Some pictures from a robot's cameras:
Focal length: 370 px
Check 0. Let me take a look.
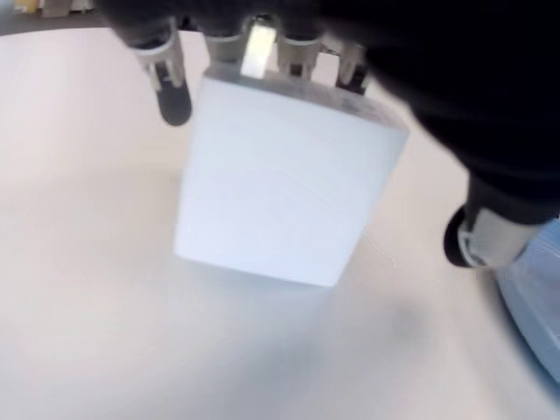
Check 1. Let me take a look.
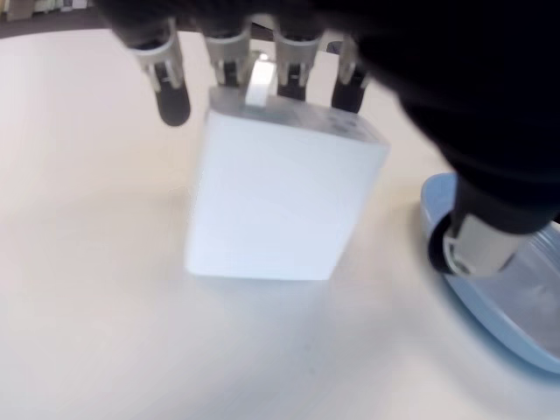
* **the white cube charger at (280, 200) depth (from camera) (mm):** 115
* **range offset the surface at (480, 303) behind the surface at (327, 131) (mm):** 23
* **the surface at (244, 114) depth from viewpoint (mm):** 99
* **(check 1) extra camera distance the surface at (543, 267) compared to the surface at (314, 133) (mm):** 100
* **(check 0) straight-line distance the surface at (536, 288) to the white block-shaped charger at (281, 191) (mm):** 161
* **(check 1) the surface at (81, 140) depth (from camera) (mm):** 183
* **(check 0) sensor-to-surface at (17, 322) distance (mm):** 80
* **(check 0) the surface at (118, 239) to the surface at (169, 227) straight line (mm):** 21
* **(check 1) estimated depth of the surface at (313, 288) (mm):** 138
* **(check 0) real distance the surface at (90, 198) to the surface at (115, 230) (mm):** 24
